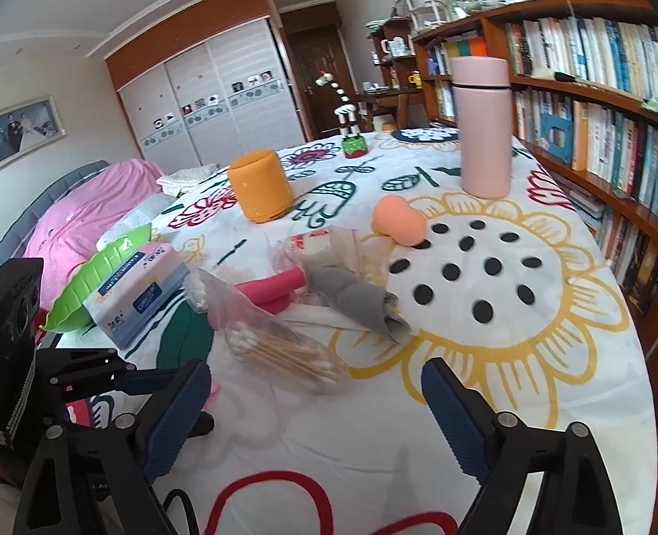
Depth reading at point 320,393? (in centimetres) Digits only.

16.2

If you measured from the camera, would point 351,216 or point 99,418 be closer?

point 99,418

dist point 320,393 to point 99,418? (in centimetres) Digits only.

21.1

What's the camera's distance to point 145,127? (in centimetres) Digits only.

302.0

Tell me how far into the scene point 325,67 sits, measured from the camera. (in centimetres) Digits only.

443.4

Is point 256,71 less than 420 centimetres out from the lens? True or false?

True.

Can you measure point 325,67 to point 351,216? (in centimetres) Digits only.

553.0

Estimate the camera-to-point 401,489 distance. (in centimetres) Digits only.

10.6

